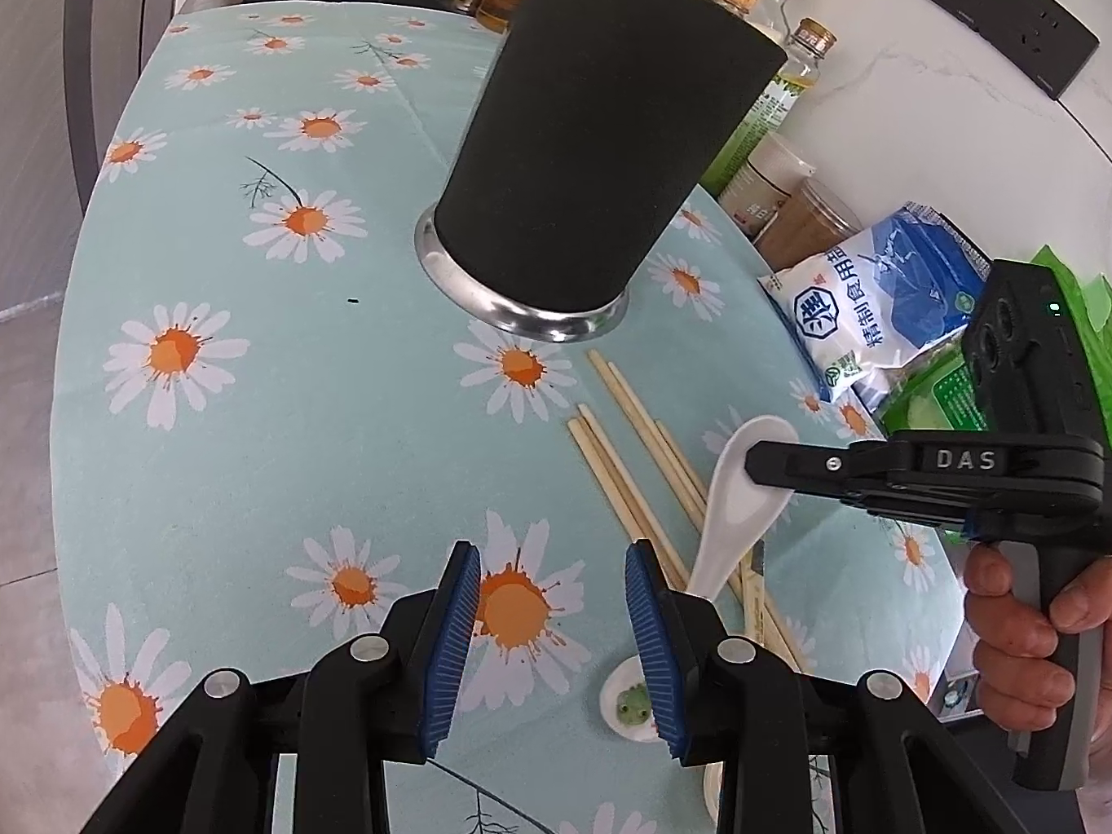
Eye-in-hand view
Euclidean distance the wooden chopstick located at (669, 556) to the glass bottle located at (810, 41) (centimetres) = 42
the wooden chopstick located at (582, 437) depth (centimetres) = 21
